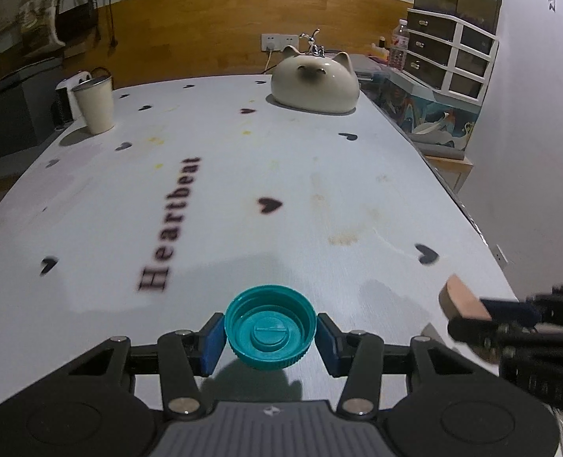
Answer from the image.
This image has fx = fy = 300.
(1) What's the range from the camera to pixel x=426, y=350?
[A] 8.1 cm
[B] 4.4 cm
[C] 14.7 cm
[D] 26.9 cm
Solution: [A] 8.1 cm
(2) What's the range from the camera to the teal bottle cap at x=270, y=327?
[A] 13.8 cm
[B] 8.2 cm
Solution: [A] 13.8 cm
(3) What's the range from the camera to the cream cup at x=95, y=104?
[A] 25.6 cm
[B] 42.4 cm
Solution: [B] 42.4 cm
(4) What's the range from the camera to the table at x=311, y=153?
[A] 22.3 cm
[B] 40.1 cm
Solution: [B] 40.1 cm
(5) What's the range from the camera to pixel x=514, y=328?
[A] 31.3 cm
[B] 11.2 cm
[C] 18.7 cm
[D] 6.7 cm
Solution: [B] 11.2 cm
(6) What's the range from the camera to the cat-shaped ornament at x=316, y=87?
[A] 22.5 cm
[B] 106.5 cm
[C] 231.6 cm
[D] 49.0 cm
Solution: [D] 49.0 cm
